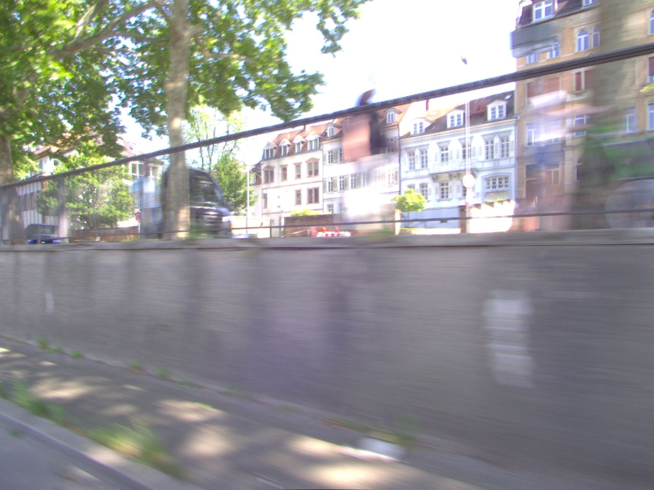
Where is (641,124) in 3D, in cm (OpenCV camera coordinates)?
(179, -66, 232)

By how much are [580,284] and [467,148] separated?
1.09m

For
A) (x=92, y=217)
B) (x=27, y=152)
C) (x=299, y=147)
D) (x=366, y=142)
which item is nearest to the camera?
(x=366, y=142)

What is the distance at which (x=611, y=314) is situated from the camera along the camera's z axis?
7.36 feet

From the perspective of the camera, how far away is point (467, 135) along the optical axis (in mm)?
2802

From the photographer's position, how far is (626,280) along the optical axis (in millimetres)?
2208

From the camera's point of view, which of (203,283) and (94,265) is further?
(94,265)

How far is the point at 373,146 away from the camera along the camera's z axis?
394 cm

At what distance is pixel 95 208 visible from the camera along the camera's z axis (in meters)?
5.26

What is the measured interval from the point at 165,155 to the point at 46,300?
3.07 m

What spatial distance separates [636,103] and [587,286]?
41.5 inches

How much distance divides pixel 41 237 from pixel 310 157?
5069mm

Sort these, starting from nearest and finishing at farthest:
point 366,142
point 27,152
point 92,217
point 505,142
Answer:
point 505,142 < point 366,142 < point 92,217 < point 27,152

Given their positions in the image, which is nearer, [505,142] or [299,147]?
[505,142]

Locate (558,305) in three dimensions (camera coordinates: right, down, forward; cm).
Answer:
(136, 34, 237)

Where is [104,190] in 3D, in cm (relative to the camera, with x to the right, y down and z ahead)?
(-292, -68, 525)

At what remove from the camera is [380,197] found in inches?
124

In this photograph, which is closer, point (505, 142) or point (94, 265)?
point (505, 142)

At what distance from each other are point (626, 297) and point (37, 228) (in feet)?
24.3

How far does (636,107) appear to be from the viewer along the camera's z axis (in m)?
2.32

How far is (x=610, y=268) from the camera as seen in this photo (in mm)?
2242

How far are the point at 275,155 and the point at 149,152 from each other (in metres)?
1.85

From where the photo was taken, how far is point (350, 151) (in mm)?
3824
